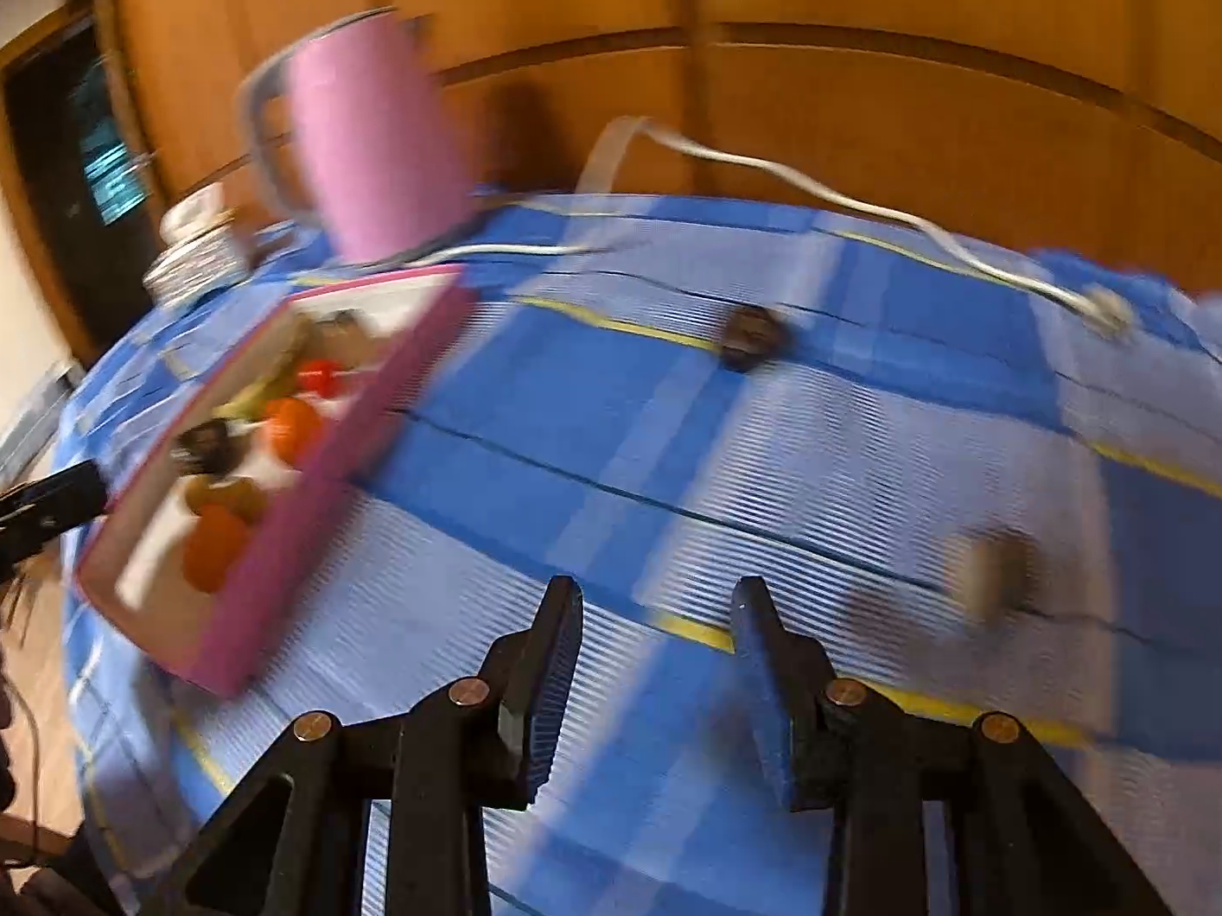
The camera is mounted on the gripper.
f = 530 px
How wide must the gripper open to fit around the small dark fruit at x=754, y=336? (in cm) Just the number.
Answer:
3.7
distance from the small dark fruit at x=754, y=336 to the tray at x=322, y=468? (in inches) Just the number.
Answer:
8.7
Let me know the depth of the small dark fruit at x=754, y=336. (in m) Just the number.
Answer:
0.258
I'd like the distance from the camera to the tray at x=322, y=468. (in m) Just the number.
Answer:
0.218
